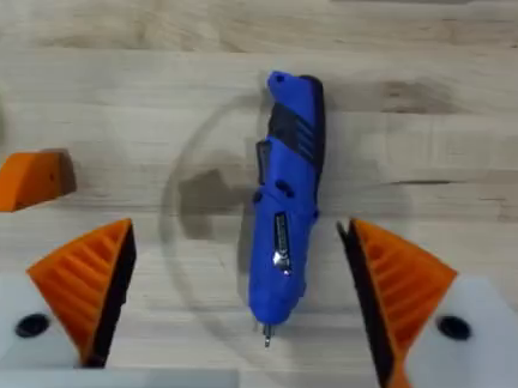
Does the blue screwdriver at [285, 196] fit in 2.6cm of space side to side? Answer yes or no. no
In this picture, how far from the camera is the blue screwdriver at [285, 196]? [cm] approximately 34cm
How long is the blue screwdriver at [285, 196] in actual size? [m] approximately 0.20m
